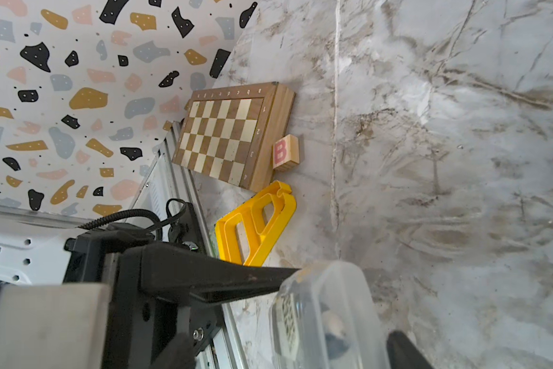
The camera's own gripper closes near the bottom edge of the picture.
Measured along the approach axis, the fingertips are short of the chessboard @ (234, 125) by 330 mm.
The lateral shift required before the jaws line up with the chessboard @ (234, 125) is 75 mm to the left.
